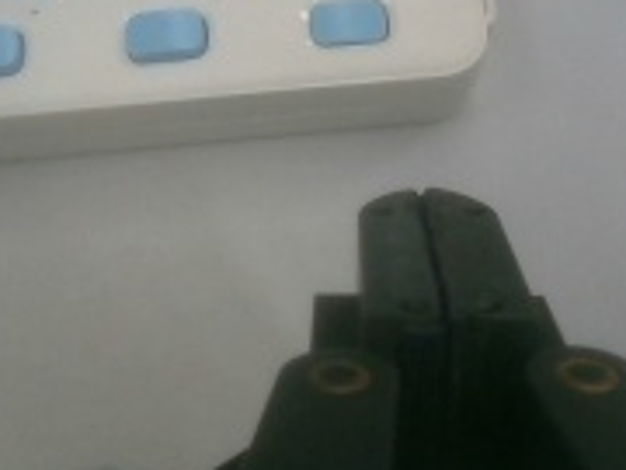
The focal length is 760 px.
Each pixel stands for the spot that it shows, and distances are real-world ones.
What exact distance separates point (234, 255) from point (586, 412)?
0.435ft

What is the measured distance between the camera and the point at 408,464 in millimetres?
81

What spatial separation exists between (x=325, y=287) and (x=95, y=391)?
6.0 cm

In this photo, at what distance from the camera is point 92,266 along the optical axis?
0.191m

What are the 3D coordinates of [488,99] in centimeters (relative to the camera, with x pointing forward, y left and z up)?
(19.8, -4.7, 3.6)

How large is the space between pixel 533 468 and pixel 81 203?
0.495ft

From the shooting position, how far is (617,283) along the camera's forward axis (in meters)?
0.186

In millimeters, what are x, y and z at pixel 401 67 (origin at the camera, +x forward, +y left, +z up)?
(171, -21, 38)

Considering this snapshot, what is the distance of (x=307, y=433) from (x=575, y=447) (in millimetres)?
22

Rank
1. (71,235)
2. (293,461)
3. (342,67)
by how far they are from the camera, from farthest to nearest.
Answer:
1. (71,235)
2. (342,67)
3. (293,461)

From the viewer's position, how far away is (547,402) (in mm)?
68

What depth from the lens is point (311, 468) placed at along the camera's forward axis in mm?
61

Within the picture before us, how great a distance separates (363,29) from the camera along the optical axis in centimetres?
17.2

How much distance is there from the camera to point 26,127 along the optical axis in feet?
0.578

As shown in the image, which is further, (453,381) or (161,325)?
(161,325)

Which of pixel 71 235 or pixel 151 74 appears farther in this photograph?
pixel 71 235

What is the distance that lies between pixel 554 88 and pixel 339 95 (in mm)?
64

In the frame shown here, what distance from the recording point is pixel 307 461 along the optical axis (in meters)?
0.062

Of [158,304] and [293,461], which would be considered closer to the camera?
[293,461]

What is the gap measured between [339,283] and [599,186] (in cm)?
7.2

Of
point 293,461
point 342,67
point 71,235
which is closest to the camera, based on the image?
point 293,461

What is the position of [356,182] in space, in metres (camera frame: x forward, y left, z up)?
(0.194, -0.012, 0.014)

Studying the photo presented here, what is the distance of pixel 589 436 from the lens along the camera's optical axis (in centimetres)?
6.3
